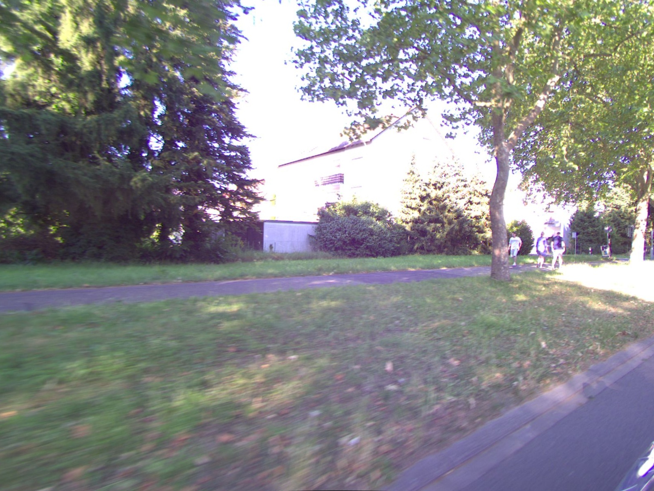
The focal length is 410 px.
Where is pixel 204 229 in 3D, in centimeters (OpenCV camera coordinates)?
(-646, -82, 2178)

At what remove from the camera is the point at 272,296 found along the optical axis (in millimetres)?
7592

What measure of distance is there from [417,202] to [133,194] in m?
23.7

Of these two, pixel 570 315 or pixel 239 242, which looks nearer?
pixel 570 315

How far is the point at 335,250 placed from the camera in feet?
90.5

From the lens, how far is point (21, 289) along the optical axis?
8.41 m

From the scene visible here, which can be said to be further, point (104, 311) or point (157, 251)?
point (157, 251)

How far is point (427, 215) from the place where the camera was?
34286mm

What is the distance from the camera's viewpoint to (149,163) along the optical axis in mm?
18099

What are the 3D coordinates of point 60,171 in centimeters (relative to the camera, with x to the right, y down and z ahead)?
(-868, -232, 1349)

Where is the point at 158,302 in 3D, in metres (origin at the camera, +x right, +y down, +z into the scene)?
(-2.79, 0.90, 6.84)

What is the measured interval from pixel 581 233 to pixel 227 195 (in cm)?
5093

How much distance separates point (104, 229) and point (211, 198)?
17.3 feet

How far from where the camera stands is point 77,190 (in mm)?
13737

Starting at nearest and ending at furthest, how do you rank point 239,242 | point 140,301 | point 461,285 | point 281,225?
point 140,301 → point 461,285 → point 239,242 → point 281,225

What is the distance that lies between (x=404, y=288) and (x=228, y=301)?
3.96 m

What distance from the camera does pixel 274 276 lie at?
38.9ft

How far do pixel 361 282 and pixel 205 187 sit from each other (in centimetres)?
1148

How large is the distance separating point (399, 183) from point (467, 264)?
57.3 feet

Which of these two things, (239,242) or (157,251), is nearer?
(157,251)

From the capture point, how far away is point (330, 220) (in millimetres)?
28937

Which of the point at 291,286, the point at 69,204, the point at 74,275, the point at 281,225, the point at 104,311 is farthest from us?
the point at 281,225

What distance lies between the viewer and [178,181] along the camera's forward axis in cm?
1871
